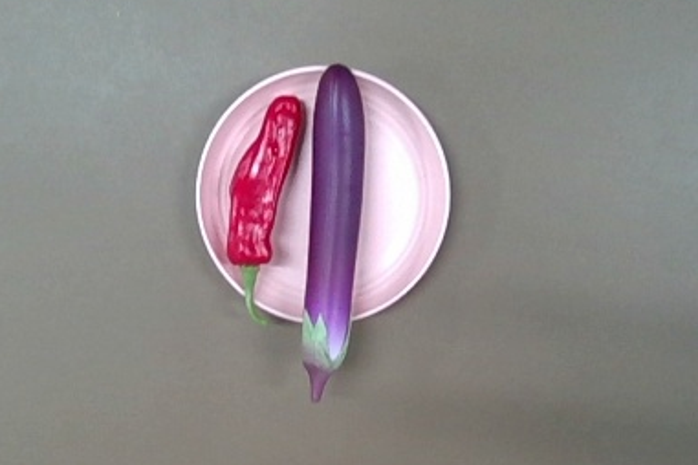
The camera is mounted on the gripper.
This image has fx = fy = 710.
> Range to the red chili pepper at (264,169), in cm? Round it. Reply in plain English.
Roughly 54 centimetres.
> Before the grasp: does the long purple eggplant at (338,167) fit within a 5 centimetres grip aperture? (Y/N)
Y
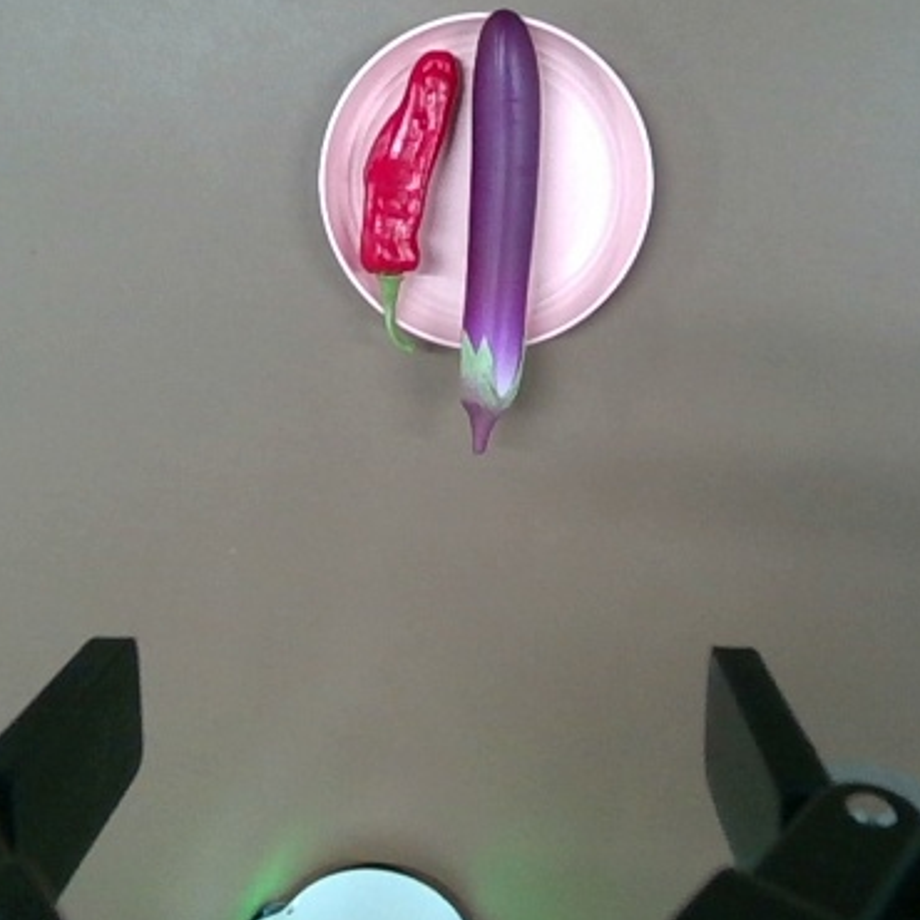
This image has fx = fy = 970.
> Range to the pink plate at (595,172), in cm? Round it. Reply in plain English.
Roughly 58 centimetres.
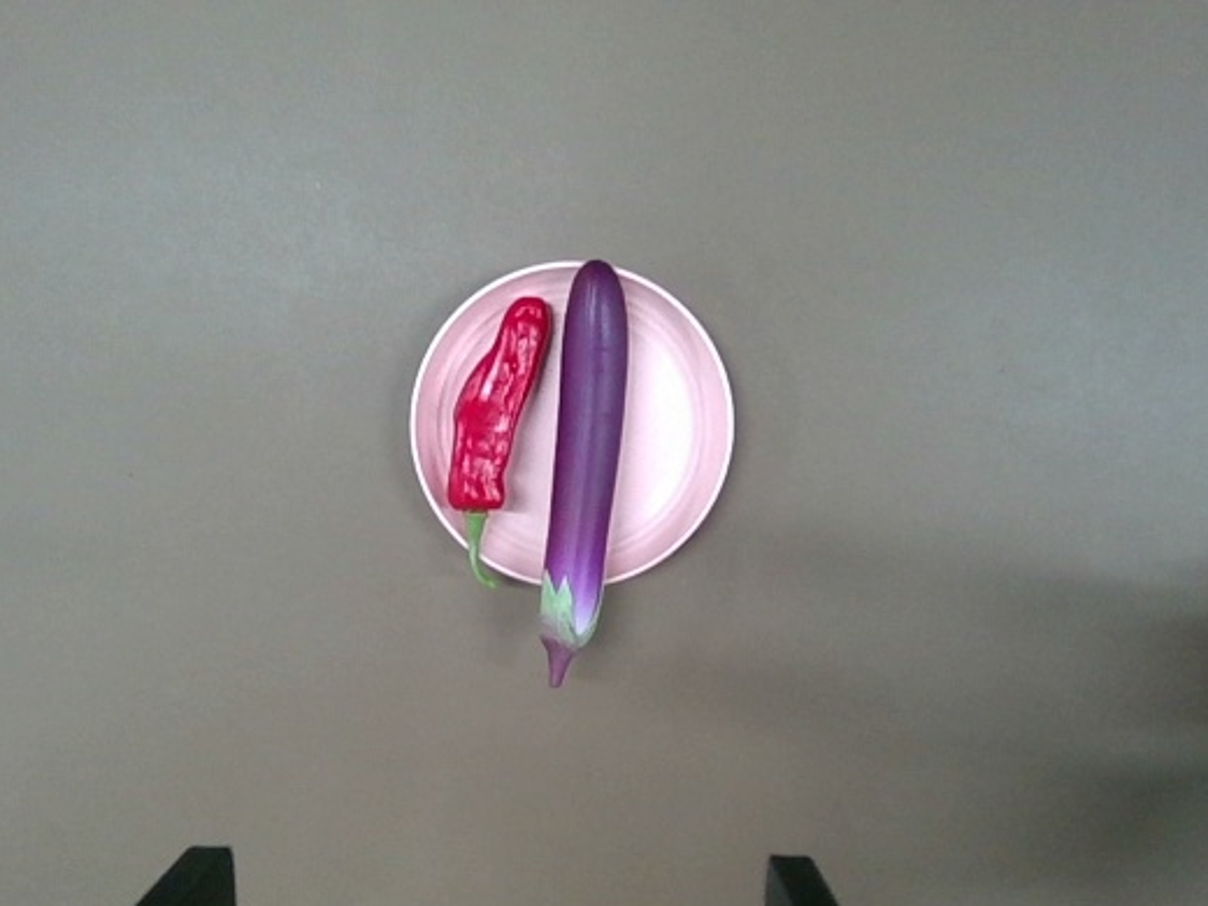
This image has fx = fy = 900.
> Range to the red chili pepper at (486,416), in cm? Round it. Reply in plain English.
Roughly 54 centimetres.
